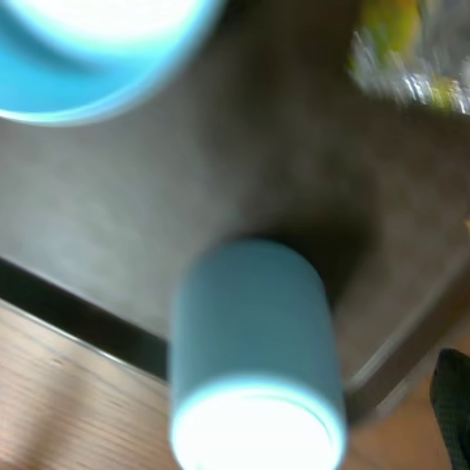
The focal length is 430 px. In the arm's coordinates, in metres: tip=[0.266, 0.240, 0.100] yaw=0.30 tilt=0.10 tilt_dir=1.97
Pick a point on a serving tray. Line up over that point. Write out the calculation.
Serving tray: at (129, 196)
Going straight down, the gripper lands at: (220, 232)
Offset right in the picture ≈ -0.041 m
Offset up in the picture ≈ 0.017 m
Picture right, in the arm's axes = (cos(yaw), sin(yaw)) = (cos(0.30), sin(0.30)) = (0.955, 0.296)
Picture up, in the arm's axes = (-sin(yaw), cos(yaw)) = (-0.296, 0.955)
Move = offset right × picture right + offset up × picture up = -0.041 × (0.955, 0.296) + 0.017 × (-0.296, 0.955) = (-0.044, 0.004) m
Goal = tip + move = (0.266, 0.240) + (-0.044, 0.004) = (0.222, 0.244) m
Length of the move = √((-0.044)² + 0.004²) = 0.044 m
Already lined up (within 0.02 m)? 0.044 ≥ 0.02, so no
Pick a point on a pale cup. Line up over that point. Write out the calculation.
Pale cup: at (252, 341)
Going straight down, the gripper lands at: (220, 232)
Offset right in the picture ≈ 0.012 m
Offset up in the picture ≈ -0.016 m
Picture right, in the arm's axes = (cos(yaw), sin(yaw)) = (cos(0.30), sin(0.30)) = (0.955, 0.296)
Picture up, in the arm's axes = (-sin(yaw), cos(yaw)) = (-0.296, 0.955)
Move = offset right × picture right + offset up × picture up = 0.012 × (0.955, 0.296) + (-0.016) × (-0.296, 0.955) = (0.016, -0.012) m
Goal = tip + move = (0.266, 0.240) + (0.016, -0.012) = (0.282, 0.228) m
Length of the move = √(0.016² + (-0.012)²) = 0.02000 m
Already lined up (within 0.02 m)? 0.02000 ≥ 0.02, so no
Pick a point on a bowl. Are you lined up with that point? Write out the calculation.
Bowl: at (51, 52)
Going straight down, the gripper lands at: (220, 232)
Offset right in the picture ≈ -0.068 m
Offset up in the picture ≈ 0.078 m
Picture right, in the arm's axes = (cos(yaw), sin(yaw)) = (cos(0.30), sin(0.30)) = (0.955, 0.296)
Picture up, in the arm's axes = (-sin(yaw), cos(yaw)) = (-0.296, 0.955)
Move = offset right × picture right + offset up × picture up = -0.068 × (0.955, 0.296) + 0.078 × (-0.296, 0.955) = (-0.088, 0.054) m
Goal = tip + move = (0.266, 0.240) + (-0.088, 0.054) = (0.178, 0.294) m
Length of the move = √((-0.088)² + 0.054²) = 0.103 m
Lined up (within 0.02 m)? 0.103 ≥ 0.02, so no
